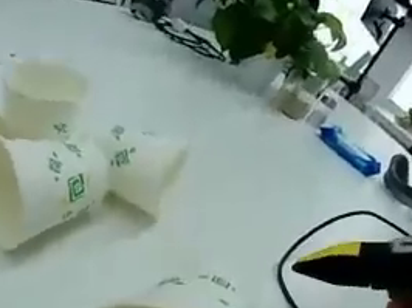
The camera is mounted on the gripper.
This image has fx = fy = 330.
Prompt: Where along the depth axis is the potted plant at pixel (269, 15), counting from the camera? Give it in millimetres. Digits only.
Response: 678

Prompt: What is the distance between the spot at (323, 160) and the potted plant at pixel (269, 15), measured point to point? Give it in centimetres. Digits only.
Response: 34.5

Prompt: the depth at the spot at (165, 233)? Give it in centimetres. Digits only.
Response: 27.4

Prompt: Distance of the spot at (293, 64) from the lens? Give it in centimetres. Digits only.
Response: 79.8

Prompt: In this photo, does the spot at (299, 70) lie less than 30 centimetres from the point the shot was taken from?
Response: No.

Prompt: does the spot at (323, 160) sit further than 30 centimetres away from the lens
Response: Yes.

